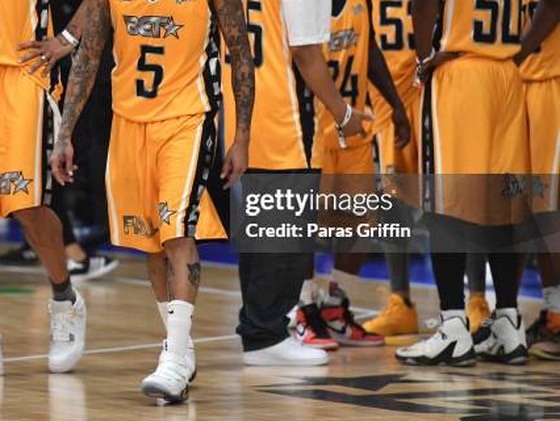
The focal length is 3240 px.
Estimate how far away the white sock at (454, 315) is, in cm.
1467.4
